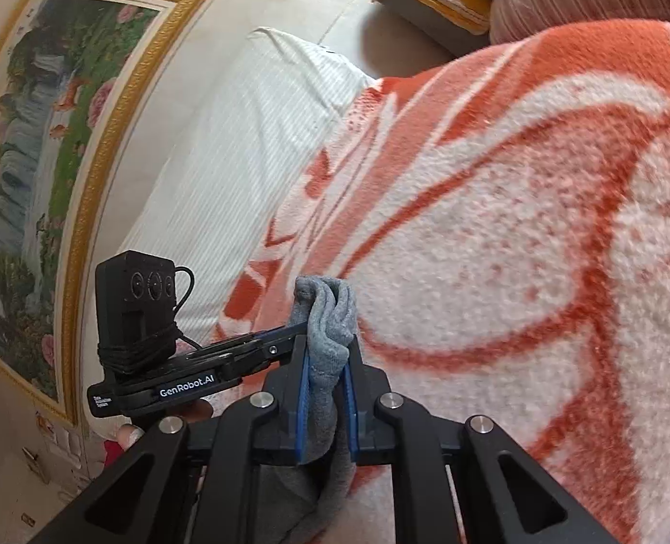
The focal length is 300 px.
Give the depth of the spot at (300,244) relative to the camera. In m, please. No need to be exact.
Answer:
about 0.53 m
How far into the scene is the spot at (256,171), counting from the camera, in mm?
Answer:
about 603 mm
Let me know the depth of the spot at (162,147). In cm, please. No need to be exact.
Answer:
about 73 cm
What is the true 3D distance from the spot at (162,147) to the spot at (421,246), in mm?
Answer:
about 848 mm
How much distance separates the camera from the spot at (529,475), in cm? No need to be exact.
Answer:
about 5 cm
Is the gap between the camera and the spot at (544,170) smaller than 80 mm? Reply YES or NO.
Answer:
NO
